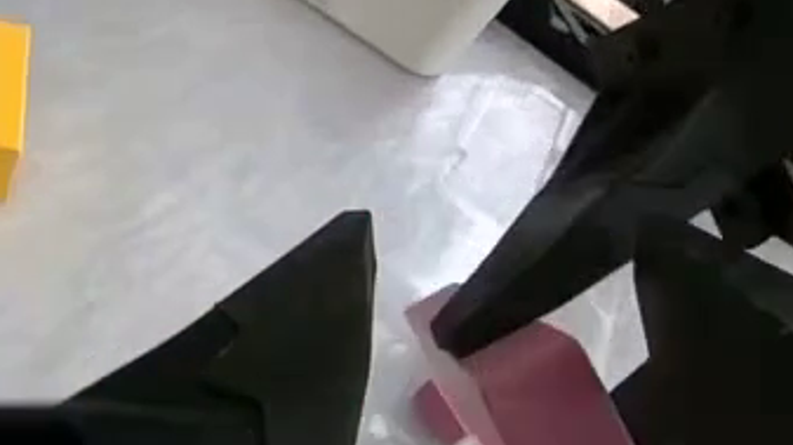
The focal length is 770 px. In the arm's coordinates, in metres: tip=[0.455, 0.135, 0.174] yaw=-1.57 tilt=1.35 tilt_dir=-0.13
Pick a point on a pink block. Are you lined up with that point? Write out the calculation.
Pink block: at (556, 410)
Spot straight below the gripper: (456, 301)
Gap right in the picture ~ 0.014 m
Gap up in the picture ~ -0.015 m
Picture right, in the arm's axes = (cos(yaw), sin(yaw)) = (cos(-1.57), sin(-1.57)) = (0.001, -1.000)
Picture up, in the arm's axes = (-sin(yaw), cos(yaw)) = (1.000, 0.001)
Move = gap right * picture right + gap up * picture up = 0.014 * (0.001, -1.000) + (-0.015) * (1.000, 0.001) = (-0.015, -0.014) m
Goal = tip + move = (0.455, 0.135) + (-0.015, -0.014) = (0.440, 0.121) m
Distance to move = sqrt((-0.015)**2 + (-0.014)**2) = 0.021 m
Lined up (within 0.02 m)? 0.021 >= 0.02, so no
